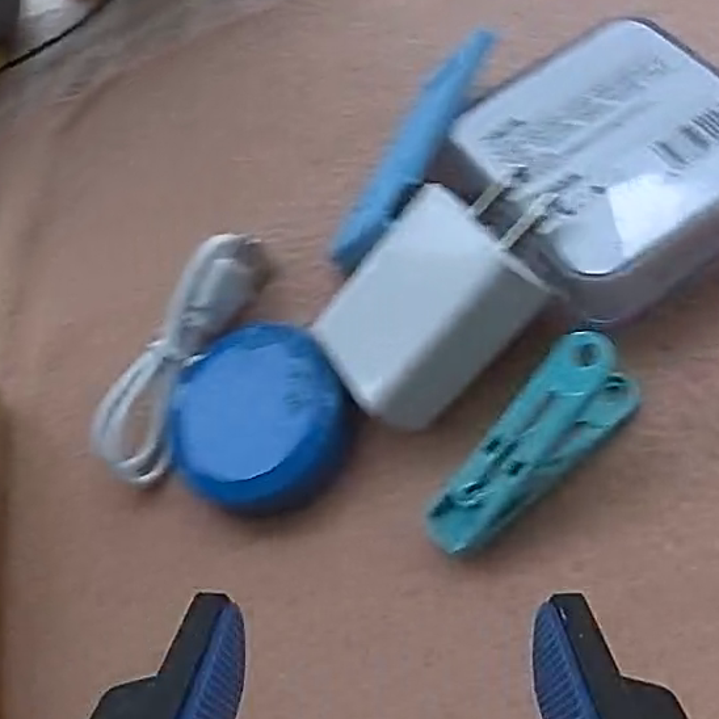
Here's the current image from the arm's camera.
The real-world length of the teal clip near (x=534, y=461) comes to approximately six centimetres.
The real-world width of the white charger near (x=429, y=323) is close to five centimetres.
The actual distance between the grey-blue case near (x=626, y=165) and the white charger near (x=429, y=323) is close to six centimetres.
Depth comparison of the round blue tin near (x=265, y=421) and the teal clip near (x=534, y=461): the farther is the round blue tin.
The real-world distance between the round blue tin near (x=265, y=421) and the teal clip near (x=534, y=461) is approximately seven centimetres.
